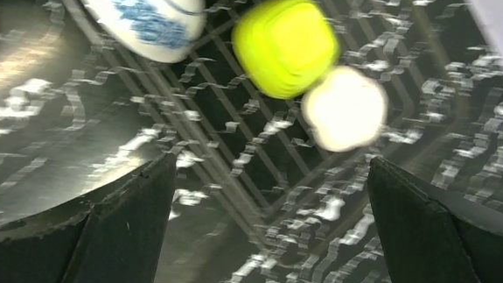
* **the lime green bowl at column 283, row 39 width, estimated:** 9.7 cm
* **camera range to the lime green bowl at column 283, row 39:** 33.0 cm
